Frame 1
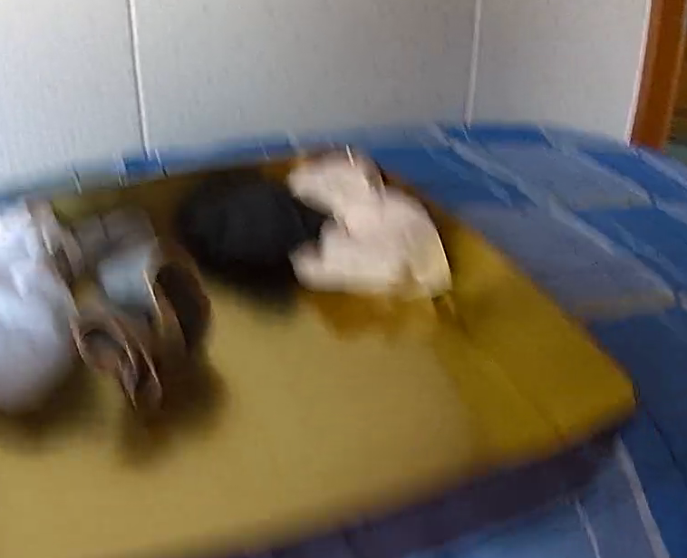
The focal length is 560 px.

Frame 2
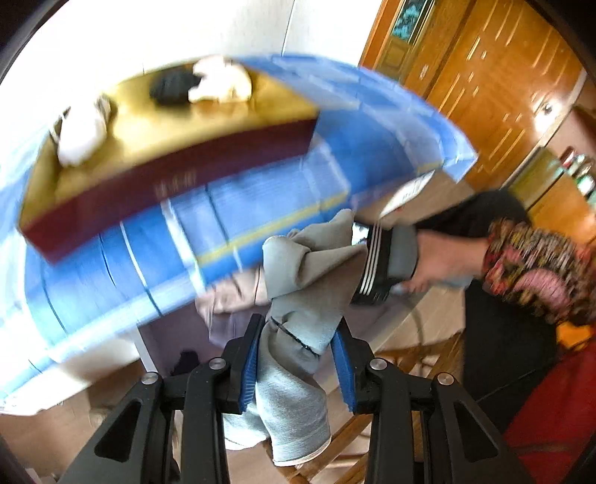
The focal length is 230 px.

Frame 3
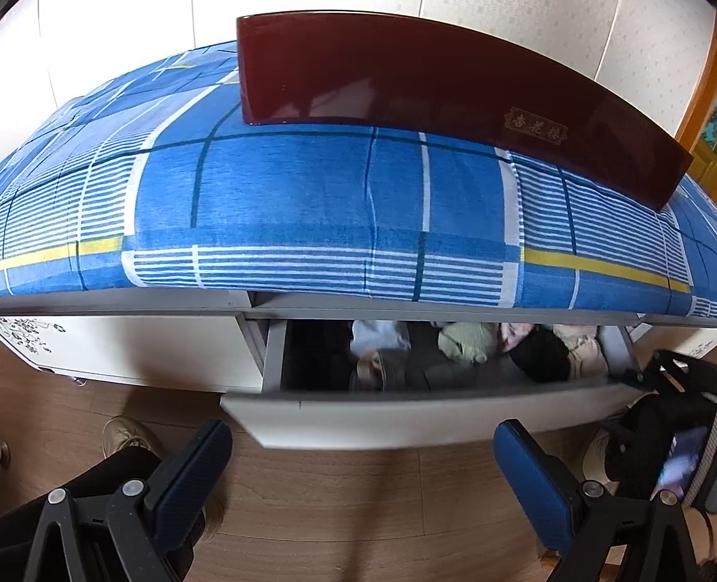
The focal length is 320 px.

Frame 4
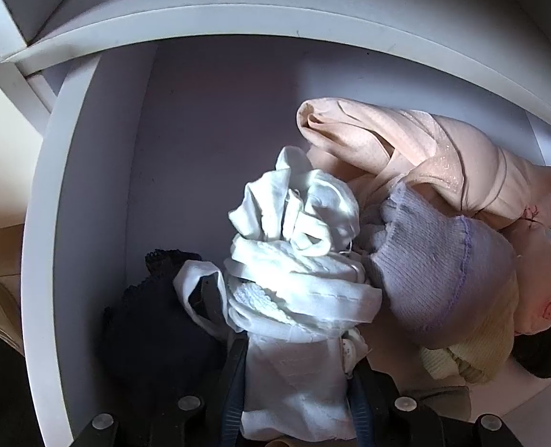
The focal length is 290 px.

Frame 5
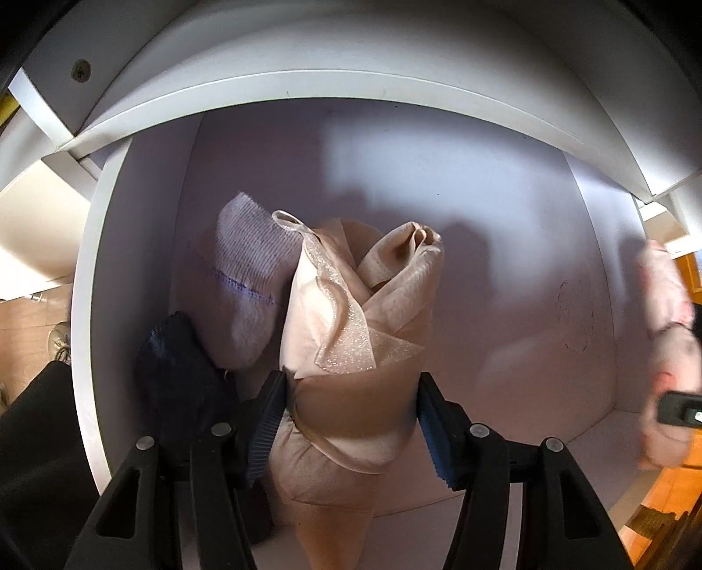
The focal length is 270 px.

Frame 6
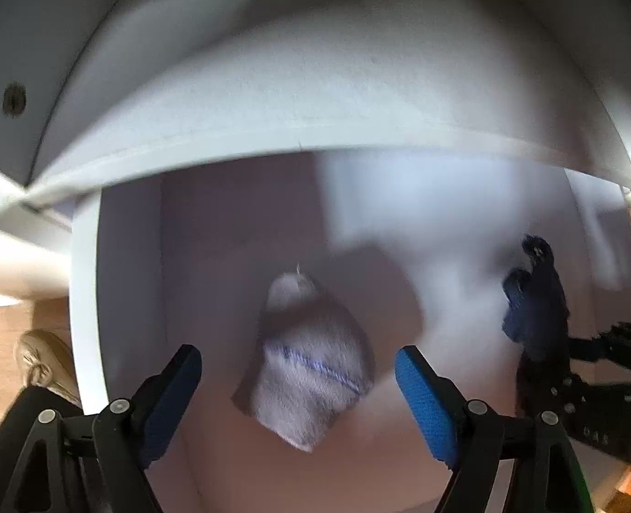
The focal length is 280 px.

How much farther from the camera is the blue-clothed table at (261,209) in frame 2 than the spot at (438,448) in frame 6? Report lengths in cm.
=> 13.4 cm
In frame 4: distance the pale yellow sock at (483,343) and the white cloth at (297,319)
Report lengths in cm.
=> around 11.8 cm
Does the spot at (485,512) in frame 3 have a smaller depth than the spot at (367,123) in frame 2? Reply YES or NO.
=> NO
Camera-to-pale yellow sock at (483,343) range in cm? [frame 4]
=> around 12.6 cm
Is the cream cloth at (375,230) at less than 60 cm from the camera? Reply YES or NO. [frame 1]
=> YES
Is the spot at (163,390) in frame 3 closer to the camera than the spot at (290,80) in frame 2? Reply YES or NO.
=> NO
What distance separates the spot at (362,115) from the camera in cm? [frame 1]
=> around 64.2 cm
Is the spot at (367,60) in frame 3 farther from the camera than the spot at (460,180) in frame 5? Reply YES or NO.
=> NO
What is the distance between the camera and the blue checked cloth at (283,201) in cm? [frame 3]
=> around 12.3 cm
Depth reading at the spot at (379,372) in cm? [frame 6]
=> around 16.6 cm
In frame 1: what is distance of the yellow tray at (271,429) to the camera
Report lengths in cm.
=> around 22.6 cm
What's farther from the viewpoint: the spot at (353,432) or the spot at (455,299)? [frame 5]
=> the spot at (455,299)
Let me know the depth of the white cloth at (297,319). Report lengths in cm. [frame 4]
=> around 10.3 cm
